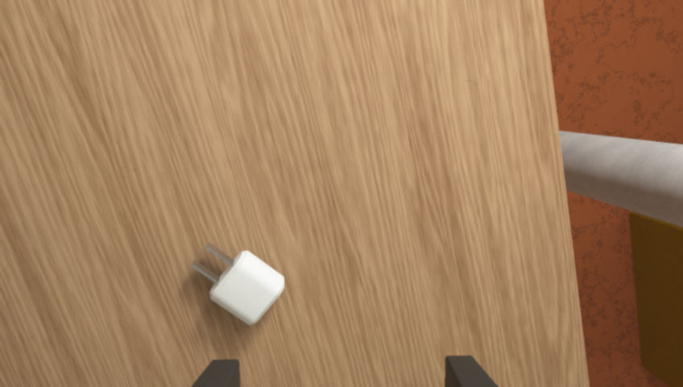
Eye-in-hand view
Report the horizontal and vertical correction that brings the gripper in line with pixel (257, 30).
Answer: 0.04 metres left and 0.13 metres up
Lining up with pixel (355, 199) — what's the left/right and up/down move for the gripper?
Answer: 0.01 metres right and 0.04 metres up
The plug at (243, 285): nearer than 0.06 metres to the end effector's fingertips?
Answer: no
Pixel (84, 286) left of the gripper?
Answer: yes
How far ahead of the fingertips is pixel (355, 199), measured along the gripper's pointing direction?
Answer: 0.12 metres
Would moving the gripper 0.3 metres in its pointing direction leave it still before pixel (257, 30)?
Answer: no
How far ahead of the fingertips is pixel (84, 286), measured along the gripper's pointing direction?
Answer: 0.11 metres
